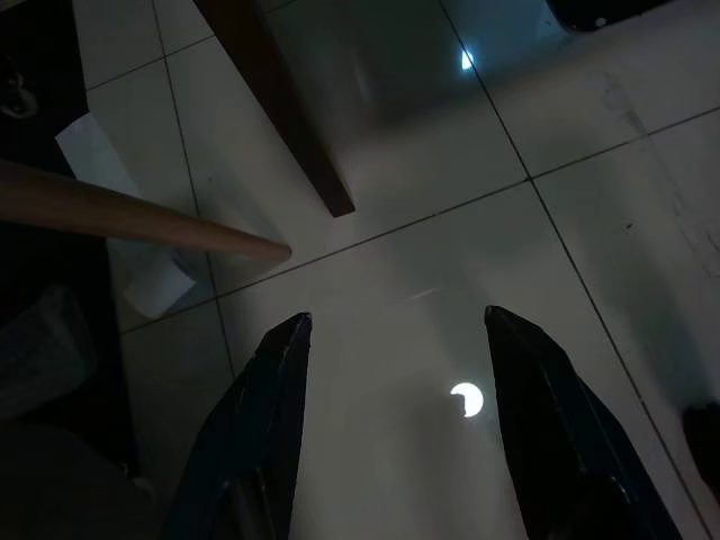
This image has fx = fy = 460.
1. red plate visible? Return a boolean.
false
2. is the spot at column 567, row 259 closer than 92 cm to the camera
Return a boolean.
true
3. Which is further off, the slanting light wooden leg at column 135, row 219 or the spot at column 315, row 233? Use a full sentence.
Of the slanting light wooden leg at column 135, row 219 and the spot at column 315, row 233, the more distant from the viewpoint is the spot at column 315, row 233.
